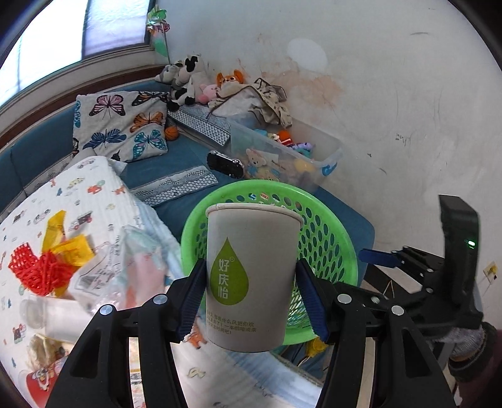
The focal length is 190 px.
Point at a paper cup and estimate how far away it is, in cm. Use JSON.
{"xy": [251, 240], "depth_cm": 9.5}
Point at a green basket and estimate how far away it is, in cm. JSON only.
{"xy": [325, 244], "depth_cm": 34.2}
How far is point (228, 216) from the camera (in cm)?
9.9
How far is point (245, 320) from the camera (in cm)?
9.2
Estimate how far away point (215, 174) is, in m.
0.83
